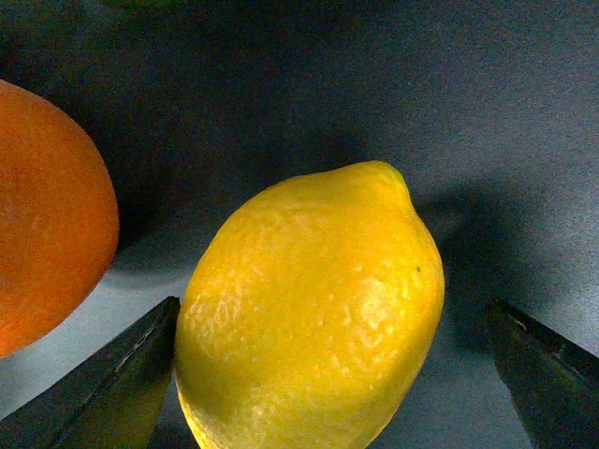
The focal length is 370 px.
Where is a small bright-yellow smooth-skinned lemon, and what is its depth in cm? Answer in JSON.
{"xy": [309, 319], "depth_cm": 7.4}
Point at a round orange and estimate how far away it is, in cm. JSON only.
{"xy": [47, 207], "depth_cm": 10.1}
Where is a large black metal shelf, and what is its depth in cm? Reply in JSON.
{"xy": [468, 112], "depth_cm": 11.8}
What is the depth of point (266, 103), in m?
0.135
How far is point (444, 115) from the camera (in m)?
0.120
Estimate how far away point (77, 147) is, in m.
0.116
